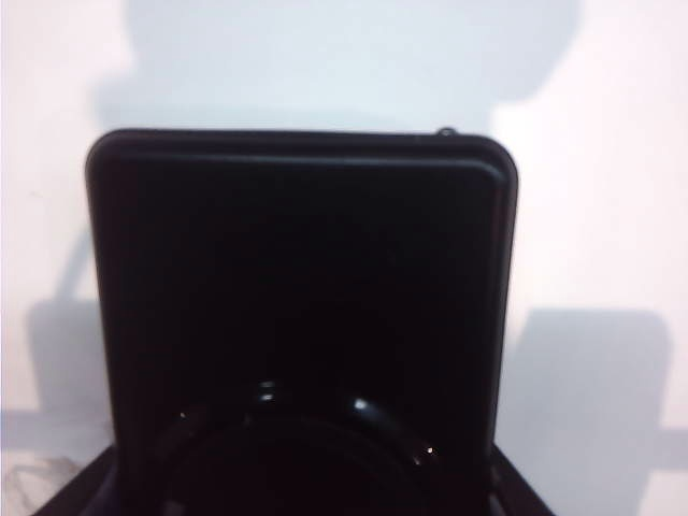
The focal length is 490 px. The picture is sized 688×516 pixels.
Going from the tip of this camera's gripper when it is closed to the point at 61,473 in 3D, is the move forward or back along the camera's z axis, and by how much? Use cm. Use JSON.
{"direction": "forward", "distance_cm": 2.2}

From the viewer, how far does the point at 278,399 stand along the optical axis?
0.08m

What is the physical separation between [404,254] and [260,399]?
0.03 meters

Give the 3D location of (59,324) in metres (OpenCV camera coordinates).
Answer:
(-0.064, 0.015, 0.108)

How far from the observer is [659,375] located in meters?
0.11

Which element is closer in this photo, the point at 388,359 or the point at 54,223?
the point at 388,359

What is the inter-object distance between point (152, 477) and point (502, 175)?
77 mm

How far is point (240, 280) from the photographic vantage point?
78mm

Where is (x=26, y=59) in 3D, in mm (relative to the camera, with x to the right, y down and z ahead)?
(-62, -38, 94)

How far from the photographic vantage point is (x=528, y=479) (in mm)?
115

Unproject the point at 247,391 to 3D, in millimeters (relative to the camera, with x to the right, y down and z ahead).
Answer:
(-17, 23, 82)

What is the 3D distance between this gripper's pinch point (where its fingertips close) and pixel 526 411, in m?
0.05

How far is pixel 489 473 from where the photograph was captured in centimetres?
8.9

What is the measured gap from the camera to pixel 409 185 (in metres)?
0.07

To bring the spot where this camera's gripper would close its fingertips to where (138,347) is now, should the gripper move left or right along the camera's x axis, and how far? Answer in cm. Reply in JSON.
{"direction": "left", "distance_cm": 2.6}

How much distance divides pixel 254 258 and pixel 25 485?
95 millimetres

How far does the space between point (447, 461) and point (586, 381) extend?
1.70 inches

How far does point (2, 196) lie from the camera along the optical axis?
10.1 cm

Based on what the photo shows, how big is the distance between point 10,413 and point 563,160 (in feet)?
0.44

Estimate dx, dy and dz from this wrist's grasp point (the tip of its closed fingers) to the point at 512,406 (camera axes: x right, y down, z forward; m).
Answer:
(0.045, -0.003, 0.015)

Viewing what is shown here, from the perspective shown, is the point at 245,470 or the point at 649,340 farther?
the point at 649,340

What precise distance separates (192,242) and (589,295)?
80 mm

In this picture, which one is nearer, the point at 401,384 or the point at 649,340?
the point at 401,384

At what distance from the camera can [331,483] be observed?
0.08 meters

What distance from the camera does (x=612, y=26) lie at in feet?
0.29
